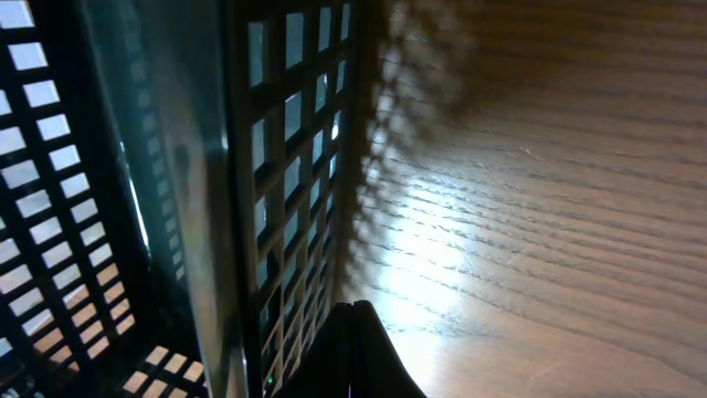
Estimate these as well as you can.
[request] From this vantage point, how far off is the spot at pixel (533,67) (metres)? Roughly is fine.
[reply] That's 0.09 m.
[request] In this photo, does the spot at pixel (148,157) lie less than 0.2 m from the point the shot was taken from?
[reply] yep
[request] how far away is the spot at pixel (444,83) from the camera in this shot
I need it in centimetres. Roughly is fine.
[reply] Somewhere near 10 cm.
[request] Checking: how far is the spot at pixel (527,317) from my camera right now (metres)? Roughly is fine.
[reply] Roughly 0.13 m.
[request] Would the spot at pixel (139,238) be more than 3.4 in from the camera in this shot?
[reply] yep
